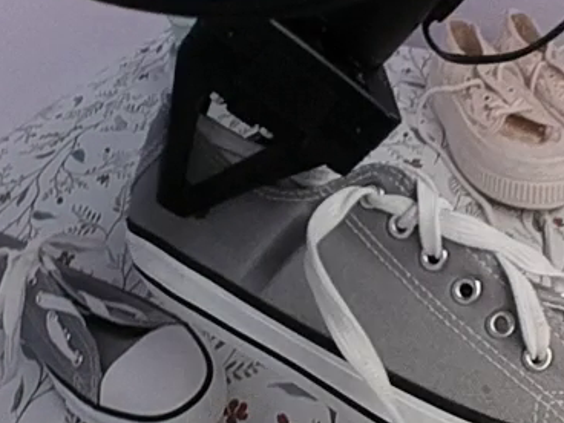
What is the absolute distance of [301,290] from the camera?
188 mm

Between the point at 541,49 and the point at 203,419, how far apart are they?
49.2 centimetres

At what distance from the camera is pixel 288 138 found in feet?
0.576

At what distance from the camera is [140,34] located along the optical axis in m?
0.730

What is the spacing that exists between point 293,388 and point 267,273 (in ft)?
0.455

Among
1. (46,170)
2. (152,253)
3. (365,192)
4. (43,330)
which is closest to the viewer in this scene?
(365,192)

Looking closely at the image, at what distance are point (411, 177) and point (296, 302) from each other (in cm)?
6.1

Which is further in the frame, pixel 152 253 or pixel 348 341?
pixel 152 253

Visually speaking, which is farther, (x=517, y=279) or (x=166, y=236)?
(x=166, y=236)

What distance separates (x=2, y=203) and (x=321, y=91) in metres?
0.426

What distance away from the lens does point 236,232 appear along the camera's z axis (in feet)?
0.681

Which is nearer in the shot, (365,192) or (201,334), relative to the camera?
(365,192)

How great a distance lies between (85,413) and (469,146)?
1.187 ft

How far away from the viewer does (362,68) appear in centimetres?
16.3

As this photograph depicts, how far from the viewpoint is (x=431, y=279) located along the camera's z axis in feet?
0.565

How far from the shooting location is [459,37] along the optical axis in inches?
20.25

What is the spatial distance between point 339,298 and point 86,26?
1.991ft

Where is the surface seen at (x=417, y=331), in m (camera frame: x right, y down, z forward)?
(0.045, 0.040, 0.167)

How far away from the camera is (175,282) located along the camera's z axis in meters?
0.208

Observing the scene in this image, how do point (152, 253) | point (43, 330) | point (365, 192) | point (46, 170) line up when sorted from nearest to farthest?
point (365, 192), point (152, 253), point (43, 330), point (46, 170)

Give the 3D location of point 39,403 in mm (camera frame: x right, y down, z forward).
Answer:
(-156, 126, 298)

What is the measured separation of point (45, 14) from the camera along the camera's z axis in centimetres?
56.6

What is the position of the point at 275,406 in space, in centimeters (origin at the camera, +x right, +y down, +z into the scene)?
(-0.3, 11.6, 29.6)
